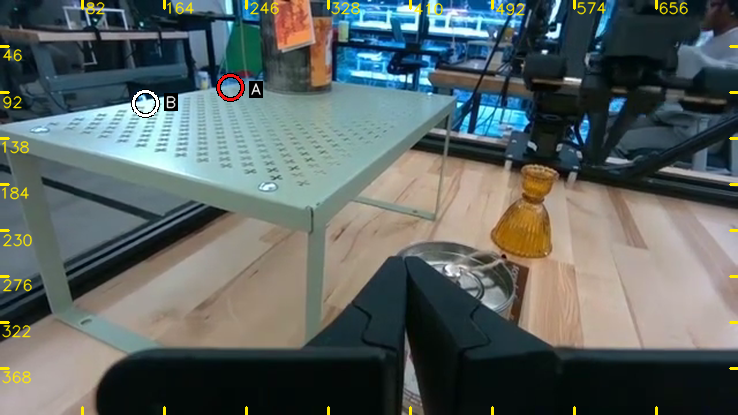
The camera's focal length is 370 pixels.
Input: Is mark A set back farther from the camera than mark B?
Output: yes
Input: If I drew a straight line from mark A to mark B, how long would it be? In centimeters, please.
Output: 10.1cm
